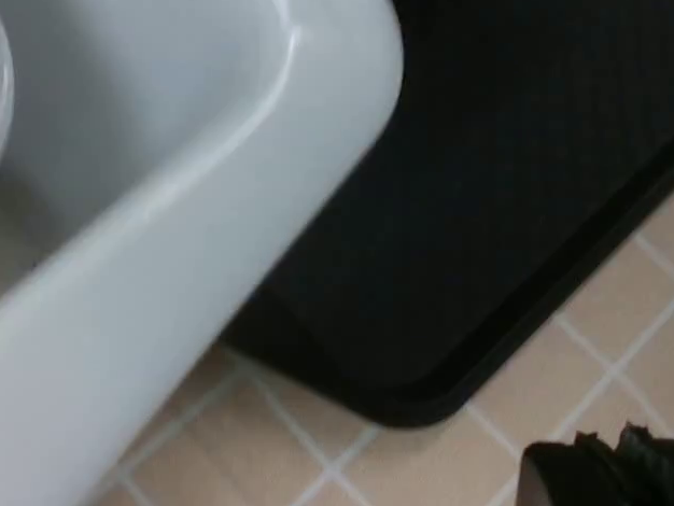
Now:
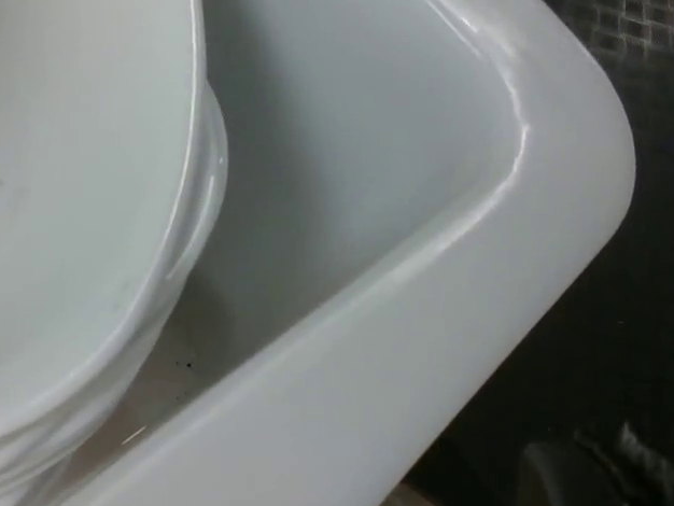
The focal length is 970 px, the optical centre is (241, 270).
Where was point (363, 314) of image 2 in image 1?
[133, 236]
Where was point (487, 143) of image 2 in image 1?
[259, 53]
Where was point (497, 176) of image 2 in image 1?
[265, 87]
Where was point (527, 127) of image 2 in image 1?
[296, 33]
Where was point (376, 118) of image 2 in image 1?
[167, 26]
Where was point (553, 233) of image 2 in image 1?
[318, 139]
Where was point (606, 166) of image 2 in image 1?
[371, 68]
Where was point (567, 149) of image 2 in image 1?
[333, 54]
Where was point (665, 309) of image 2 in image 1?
[500, 170]
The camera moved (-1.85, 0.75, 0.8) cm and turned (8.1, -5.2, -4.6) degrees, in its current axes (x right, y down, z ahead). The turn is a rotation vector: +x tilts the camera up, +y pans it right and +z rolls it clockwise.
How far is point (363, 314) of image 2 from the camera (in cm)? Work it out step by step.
Same point in image 1: (133, 236)
Lens distortion: small
Without the rotation = (133, 236) rotated by (-8.1, 5.2, 4.6) degrees = (219, 368)
Shift in x = 219 - 363 = -144 px
Pixels from centre = 219 - 241 = -22 px
Depth = (focal length * move right - pixels from centre * move ahead) / shift = (970 * (-1.85) - (-22) * 0.8) / (-144) = (-1794.5 - (-17.6)) / (-144) = -1776.9 / (-144) = 12.3 cm
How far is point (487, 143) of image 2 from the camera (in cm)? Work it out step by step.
Same point in image 1: (259, 53)
Lens distortion: small
Without the rotation = (259, 53) rotated by (-8.1, 5.2, 4.6) degrees = (358, 198)
Shift in x = 358 - 487 = -129 px
Pixels from centre = 358 - 241 = 117 px
Depth = (focal length * move right - pixels from centre * move ahead) / shift = (970 * (-1.85) - 117 * 0.8) / (-129) = (-1794.5 - 93.6) / (-129) = -1888.1 / (-129) = 14.6 cm
